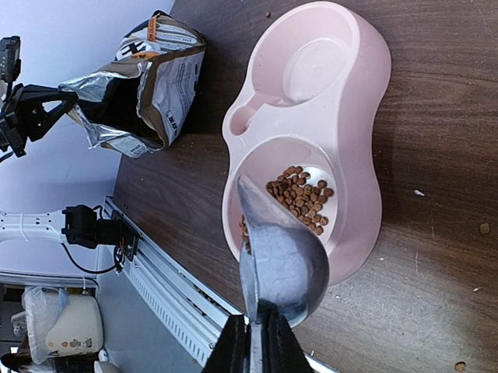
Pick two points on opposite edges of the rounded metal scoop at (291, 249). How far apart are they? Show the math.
Physical size ≈ 3.5 cm
Opposite edges: (241, 251), (324, 249)
Size in the image = √((324 − 241)² + (251 − 249)²) = 83 px
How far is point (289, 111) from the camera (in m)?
0.23
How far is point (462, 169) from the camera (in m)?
0.16
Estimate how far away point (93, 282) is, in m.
0.72
